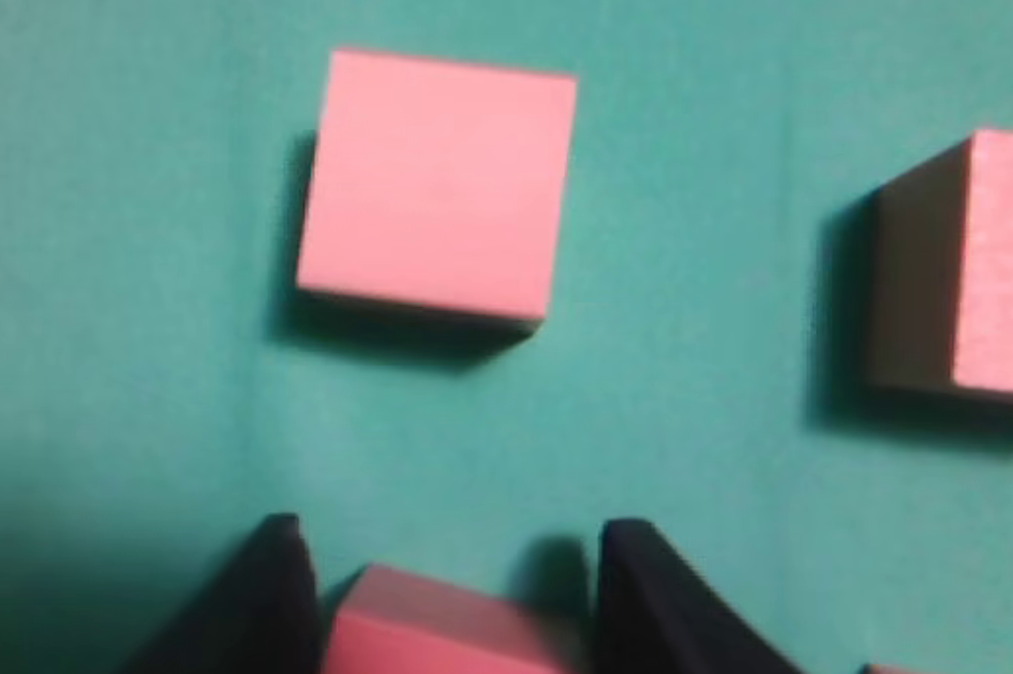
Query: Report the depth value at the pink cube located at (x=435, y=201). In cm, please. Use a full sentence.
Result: The pink cube located at (x=435, y=201) sits 11.8 cm from the camera.
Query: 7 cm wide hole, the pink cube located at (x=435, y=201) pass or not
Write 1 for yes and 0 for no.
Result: 1
